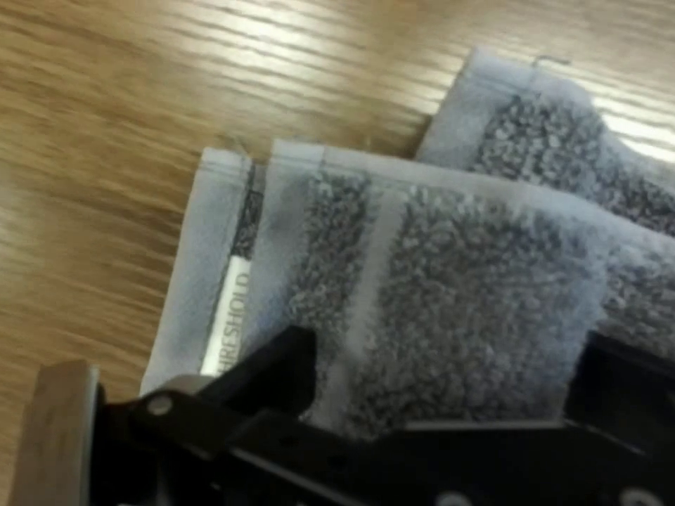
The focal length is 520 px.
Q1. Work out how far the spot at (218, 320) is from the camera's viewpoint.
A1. 6.3 inches.

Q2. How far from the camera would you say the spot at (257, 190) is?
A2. 6.1 inches.

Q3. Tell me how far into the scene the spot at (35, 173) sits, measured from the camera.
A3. 6.5 inches.

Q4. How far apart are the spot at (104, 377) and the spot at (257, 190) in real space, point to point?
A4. 3.1 inches.

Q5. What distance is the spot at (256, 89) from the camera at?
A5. 6.3 inches.

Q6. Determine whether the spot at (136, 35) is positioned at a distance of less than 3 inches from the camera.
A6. Nope.

